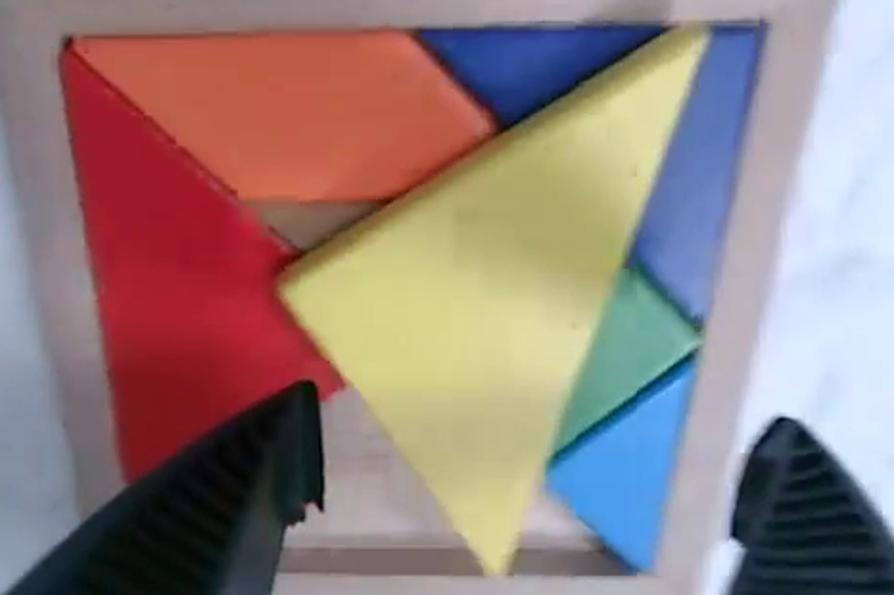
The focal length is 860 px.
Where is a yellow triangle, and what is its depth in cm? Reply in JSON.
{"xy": [457, 306], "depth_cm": 13.1}
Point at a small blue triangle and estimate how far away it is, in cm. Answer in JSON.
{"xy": [614, 475], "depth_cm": 15.0}
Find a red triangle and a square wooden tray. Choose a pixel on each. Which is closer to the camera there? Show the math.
Red triangle: at (200, 334), depth ≈ 14.1 cm
Square wooden tray: at (380, 551), depth ≈ 16.8 cm
Depths: 14.1 < 16.8
Closer to the camera: red triangle
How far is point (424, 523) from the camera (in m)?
0.166
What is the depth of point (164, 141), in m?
0.124
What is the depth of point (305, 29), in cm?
11.6
